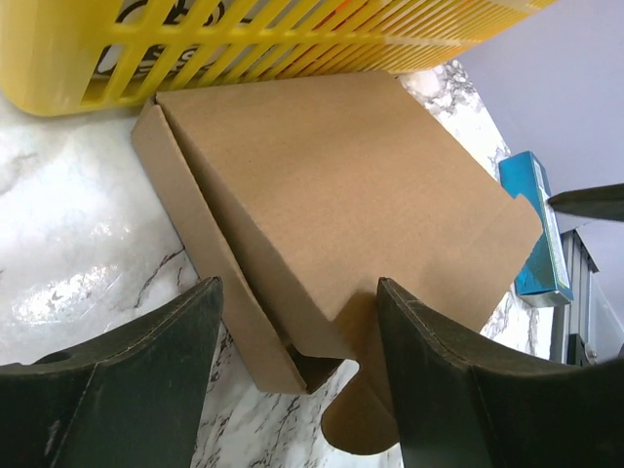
Keeping the plain brown cardboard paper box near x=306, y=189 where it is, which way must the yellow plastic basket near x=76, y=56 be moved to reach it, right or left? right
Tell me whether the plain brown cardboard paper box near x=306, y=189 needs to go down or up in the image to reach the yellow plastic basket near x=76, y=56. up
Which is it for the plain brown cardboard paper box near x=306, y=189 to reach the yellow plastic basket near x=76, y=56: farther from the camera, or closer to it? closer
